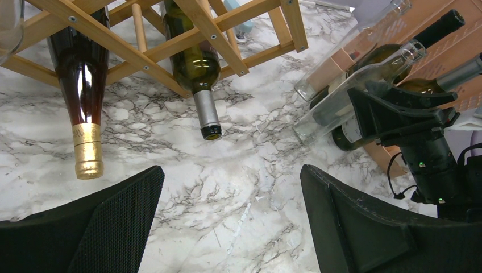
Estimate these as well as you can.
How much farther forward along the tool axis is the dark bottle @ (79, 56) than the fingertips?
approx. 18.7 centimetres
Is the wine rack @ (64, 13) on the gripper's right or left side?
left
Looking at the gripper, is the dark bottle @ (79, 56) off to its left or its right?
left
